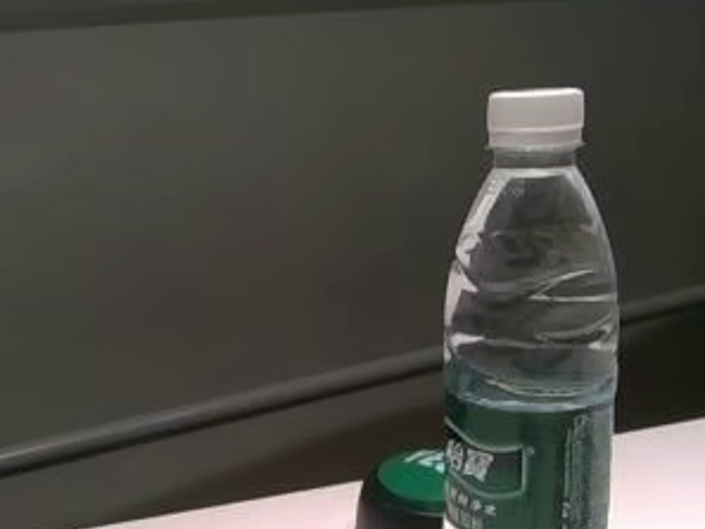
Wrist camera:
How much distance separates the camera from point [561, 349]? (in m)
about 0.317 m
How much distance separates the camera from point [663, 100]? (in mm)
about 1277 mm
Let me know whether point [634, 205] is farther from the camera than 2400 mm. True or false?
false
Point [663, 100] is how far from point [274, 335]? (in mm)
about 611 mm
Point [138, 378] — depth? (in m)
about 0.961 m
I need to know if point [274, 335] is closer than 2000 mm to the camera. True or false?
true
